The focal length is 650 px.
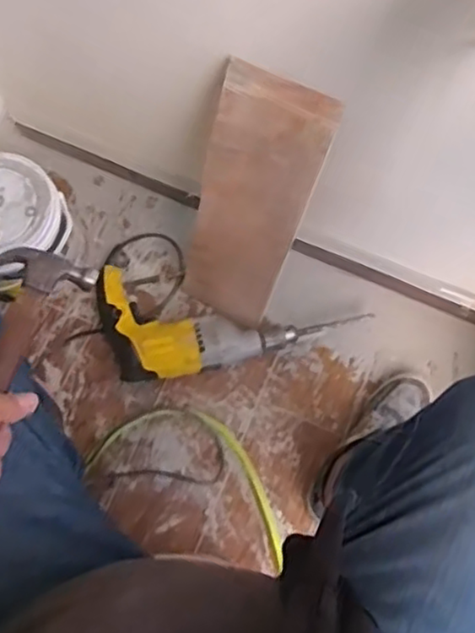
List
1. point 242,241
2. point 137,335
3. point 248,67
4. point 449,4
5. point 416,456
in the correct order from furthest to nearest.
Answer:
1. point 137,335
2. point 242,241
3. point 248,67
4. point 416,456
5. point 449,4

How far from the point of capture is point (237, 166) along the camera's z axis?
2.581 ft

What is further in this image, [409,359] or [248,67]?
[409,359]

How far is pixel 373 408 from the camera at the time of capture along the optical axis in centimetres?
102.4

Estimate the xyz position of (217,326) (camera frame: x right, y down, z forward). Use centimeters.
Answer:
(-2.9, 0.9, 101.9)

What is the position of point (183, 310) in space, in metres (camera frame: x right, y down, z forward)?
(-0.086, -0.017, 1.078)

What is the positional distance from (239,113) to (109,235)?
0.457 metres

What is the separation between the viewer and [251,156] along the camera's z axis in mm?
761

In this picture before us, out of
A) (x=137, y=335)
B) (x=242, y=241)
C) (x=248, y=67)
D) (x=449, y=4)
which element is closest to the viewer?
(x=449, y=4)

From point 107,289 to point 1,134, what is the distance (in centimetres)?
32.0

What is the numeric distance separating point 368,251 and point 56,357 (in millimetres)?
519

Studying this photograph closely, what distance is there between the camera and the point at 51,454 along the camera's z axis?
600mm

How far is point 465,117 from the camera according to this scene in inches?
24.30

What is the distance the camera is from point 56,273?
595mm

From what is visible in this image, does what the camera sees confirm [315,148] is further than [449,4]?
Yes

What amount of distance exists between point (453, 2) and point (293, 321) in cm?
64.7

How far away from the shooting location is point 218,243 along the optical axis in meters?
0.912

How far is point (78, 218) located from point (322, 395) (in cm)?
49.5

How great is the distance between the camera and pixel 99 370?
106.6 cm

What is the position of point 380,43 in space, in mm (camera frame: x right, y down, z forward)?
(126, -241, 542)

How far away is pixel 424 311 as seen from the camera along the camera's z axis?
104.4cm

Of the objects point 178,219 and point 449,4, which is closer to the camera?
point 449,4

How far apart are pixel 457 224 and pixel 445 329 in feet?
0.686
